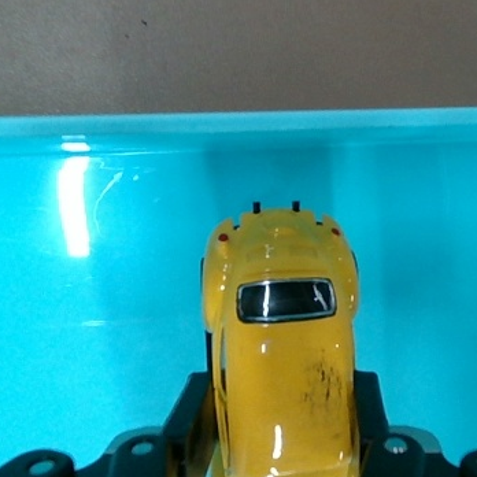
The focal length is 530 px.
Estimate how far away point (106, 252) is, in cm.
20.7
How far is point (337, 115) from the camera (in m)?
0.133
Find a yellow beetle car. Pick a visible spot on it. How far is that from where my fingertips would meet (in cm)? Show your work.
Where the fingertips would meet: pixel (281, 401), depth ~ 16.4 cm
Yellow beetle car: pixel (278, 270), depth ~ 14.2 cm
Ahead = object depth - fingertip depth = 14.2 - 16.4 = -2.2 cm
Right of the fingertips ~ 0.1 cm
Down from the fingertips ~ -4.4 cm
Straight-line distance = sqrt(ahead**2 + right**2 + down**2) = sqrt((-2.2)**2 + 0.1**2 + (-4.4)**2) = 4.9 cm
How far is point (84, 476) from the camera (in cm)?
11.4
